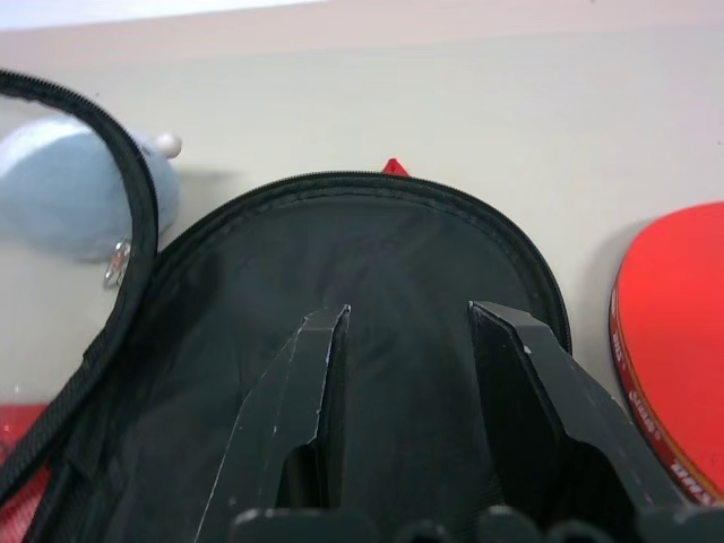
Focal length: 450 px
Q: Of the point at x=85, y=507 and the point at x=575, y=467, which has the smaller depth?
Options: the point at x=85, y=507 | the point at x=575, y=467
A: the point at x=575, y=467
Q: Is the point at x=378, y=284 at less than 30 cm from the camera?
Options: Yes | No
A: Yes
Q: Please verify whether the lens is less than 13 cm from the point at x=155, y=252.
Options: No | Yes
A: No
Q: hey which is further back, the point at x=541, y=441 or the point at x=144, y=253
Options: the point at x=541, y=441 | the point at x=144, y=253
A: the point at x=144, y=253
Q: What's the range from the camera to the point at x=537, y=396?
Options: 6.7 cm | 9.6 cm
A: 6.7 cm
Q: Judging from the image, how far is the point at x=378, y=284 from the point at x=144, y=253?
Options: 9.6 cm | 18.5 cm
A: 9.6 cm
